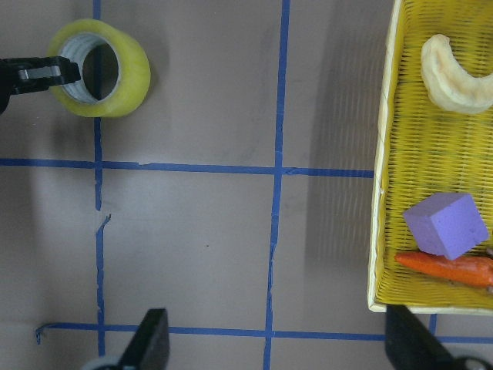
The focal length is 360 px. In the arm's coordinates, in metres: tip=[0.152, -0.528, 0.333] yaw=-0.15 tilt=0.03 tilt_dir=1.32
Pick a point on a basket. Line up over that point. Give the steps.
Basket: at (434, 150)
Going straight down, the gripper lands at: (258, 209)
Error right in the picture ≈ 0.233 m
Error up in the picture ≈ 0.075 m
Picture right, in the arm's axes = (cos(yaw), sin(yaw)) = (cos(-0.15), sin(-0.15)) = (0.989, -0.149)
Picture up, in the arm's axes = (-sin(yaw), cos(yaw)) = (0.149, 0.989)
Move = error right · picture right + error up · picture up = 0.233 · (0.989, -0.149) + 0.075 · (0.149, 0.989) = (0.242, 0.039) m
Target = tip + move = (0.152, -0.528) + (0.242, 0.039) = (0.394, -0.489) m
Distance to move = √(0.242² + 0.039²) = 0.245 m
Already lined up (within 0.02 m)? 0.245 ≥ 0.02, so no
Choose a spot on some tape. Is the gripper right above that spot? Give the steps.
Tape: at (81, 36)
Going straight down, the gripper lands at: (258, 209)
Error right in the picture ≈ -0.202 m
Error up in the picture ≈ 0.215 m
Picture right, in the arm's axes = (cos(yaw), sin(yaw)) = (cos(-0.15), sin(-0.15)) = (0.989, -0.149)
Picture up, in the arm's axes = (-sin(yaw), cos(yaw)) = (0.149, 0.989)
Move = error right · picture right + error up · picture up = -0.202 · (0.989, -0.149) + 0.215 · (0.149, 0.989) = (-0.168, 0.243) m
Target = tip + move = (0.152, -0.528) + (-0.168, 0.243) = (-0.016, -0.285) m
Distance to move = √((-0.168)² + 0.243²) = 0.295 m
Lined up (within 0.02 m)? 0.295 ≥ 0.02, so no
